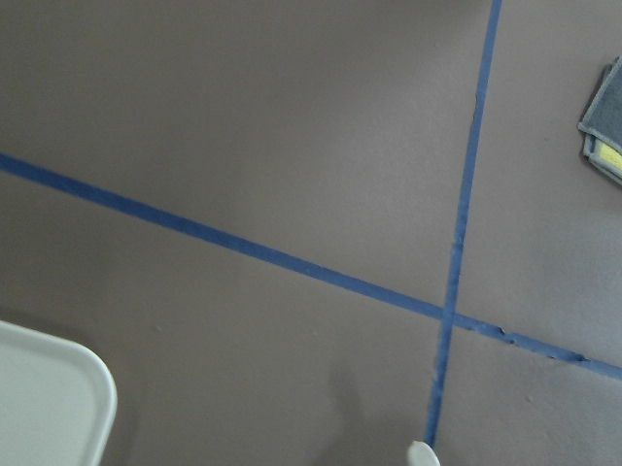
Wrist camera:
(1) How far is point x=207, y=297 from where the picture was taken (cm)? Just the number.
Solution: 29.5
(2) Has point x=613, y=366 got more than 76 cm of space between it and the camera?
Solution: No.
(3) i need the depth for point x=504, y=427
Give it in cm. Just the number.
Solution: 33.9
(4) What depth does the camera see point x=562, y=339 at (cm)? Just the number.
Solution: 37.2
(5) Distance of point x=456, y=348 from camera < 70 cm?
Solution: Yes.
